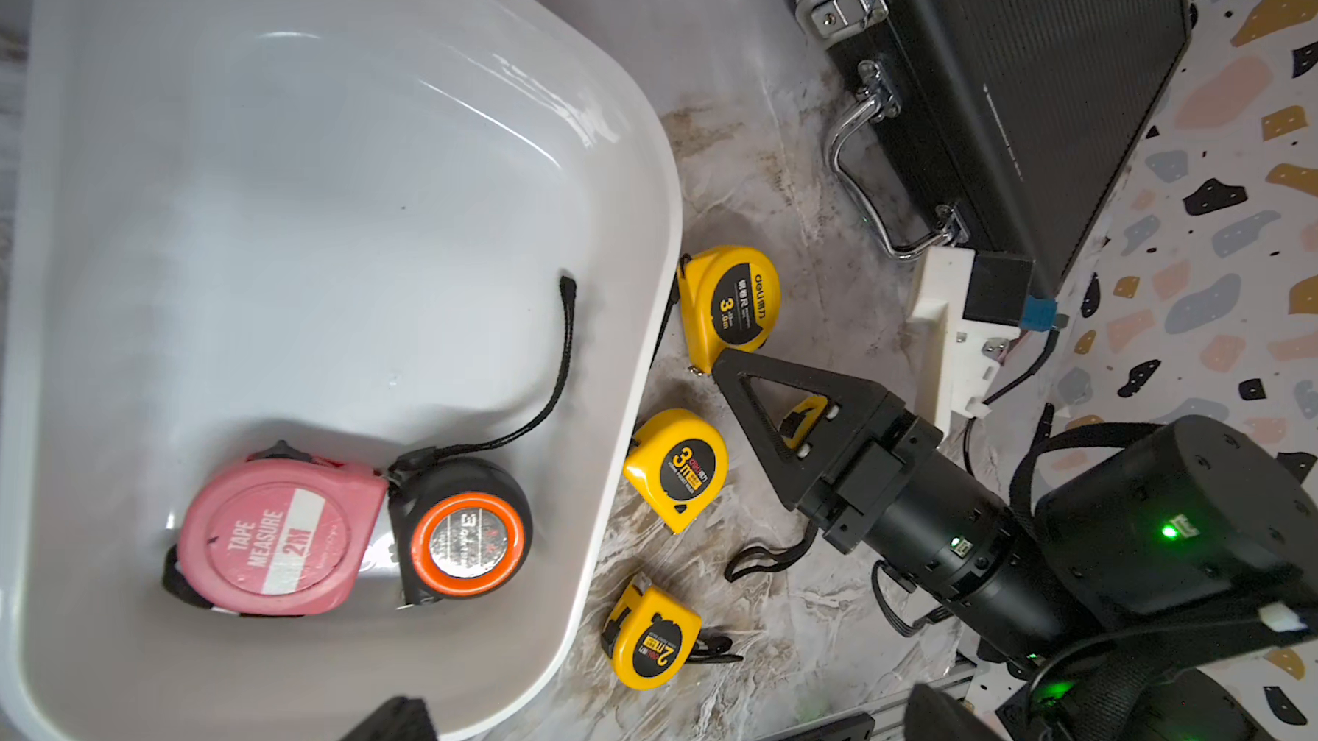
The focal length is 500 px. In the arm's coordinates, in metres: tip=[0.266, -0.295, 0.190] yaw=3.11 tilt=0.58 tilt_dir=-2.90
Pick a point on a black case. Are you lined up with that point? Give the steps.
Black case: pixel (1028, 68)
Going straight down, the gripper lands at: (482, 462)
Error right in the image ≈ 0.289 m
Error up in the image ≈ 0.169 m
Image right, in the arm's axes = (cos(yaw), sin(yaw)) = (cos(3.11), sin(3.11)) = (-1.000, 0.032)
Image up, in the arm's axes = (-sin(yaw), cos(yaw)) = (-0.032, -1.000)
Move = error right · image right + error up · image up = 0.289 · (-1.000, 0.032) + 0.169 · (-0.032, -1.000) = (-0.294, -0.160) m
Target = tip + move = (0.266, -0.295) + (-0.294, -0.160) = (-0.028, -0.455) m
Length of the move = √((-0.294)² + (-0.160)²) = 0.335 m
Lined up (within 0.02 m)? 0.335 ≥ 0.02, so no
